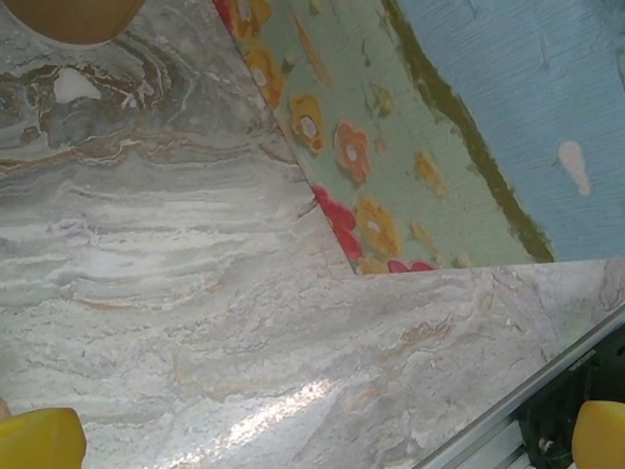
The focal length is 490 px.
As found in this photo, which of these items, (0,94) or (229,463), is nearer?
(0,94)

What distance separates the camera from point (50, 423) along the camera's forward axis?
8.4cm

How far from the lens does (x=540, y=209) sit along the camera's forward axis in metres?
0.20

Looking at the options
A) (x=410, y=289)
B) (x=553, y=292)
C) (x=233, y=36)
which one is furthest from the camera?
(x=553, y=292)

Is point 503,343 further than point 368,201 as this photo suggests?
Yes

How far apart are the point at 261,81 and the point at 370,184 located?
0.10 metres

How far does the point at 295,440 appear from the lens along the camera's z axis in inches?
11.61

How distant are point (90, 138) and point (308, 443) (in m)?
0.21

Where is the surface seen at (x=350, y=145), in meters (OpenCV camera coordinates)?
(0.021, -0.049, 0.273)

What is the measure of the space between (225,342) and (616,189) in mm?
206

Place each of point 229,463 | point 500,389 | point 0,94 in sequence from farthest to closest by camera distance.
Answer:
point 500,389, point 229,463, point 0,94

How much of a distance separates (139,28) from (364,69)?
5.20 inches

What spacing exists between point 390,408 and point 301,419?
0.231ft

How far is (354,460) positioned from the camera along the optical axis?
31.4 centimetres

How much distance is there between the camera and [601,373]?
42.7cm

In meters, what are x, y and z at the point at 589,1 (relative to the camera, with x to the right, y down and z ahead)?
(0.086, -0.072, 0.152)

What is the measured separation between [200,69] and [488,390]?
317 mm

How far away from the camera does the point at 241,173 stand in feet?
0.97

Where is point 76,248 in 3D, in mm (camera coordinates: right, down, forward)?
(-118, 7, 246)

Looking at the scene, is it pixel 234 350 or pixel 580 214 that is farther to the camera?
pixel 234 350

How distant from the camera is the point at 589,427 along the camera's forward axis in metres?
0.09

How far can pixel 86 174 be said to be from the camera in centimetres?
25.3

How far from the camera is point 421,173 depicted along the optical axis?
0.790 ft
